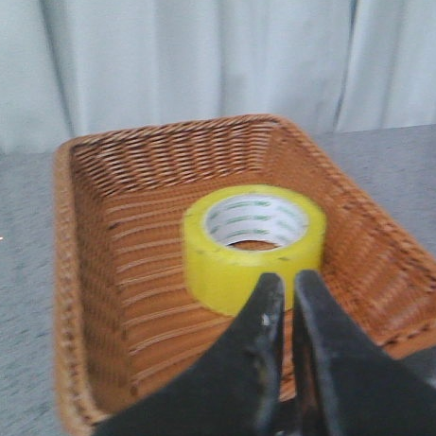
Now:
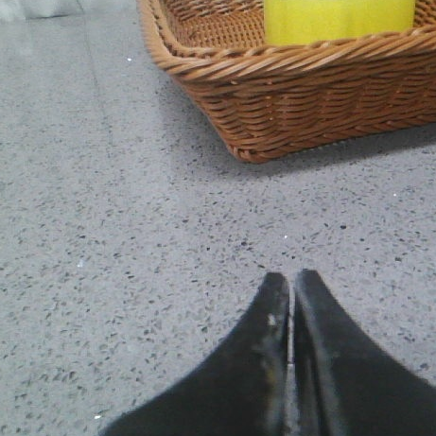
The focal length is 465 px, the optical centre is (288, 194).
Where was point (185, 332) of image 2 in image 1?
out of view
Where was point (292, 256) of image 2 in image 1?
out of view
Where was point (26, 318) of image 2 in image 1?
out of view
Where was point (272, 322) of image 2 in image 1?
on the gripper
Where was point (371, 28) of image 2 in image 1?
hidden
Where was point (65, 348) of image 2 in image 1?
out of view
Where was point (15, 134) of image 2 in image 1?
out of view
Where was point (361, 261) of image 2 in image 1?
out of view
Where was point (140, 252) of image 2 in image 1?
out of view
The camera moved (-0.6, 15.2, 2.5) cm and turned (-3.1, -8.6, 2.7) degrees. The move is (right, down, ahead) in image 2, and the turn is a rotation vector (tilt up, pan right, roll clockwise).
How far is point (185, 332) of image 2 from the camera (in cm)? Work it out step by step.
Same point in image 1: out of view, so can't triangulate
Depth ≈ 16.7 cm
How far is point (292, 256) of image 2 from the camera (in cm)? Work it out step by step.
Same point in image 1: out of view, so can't triangulate
Depth ≈ 19.6 cm
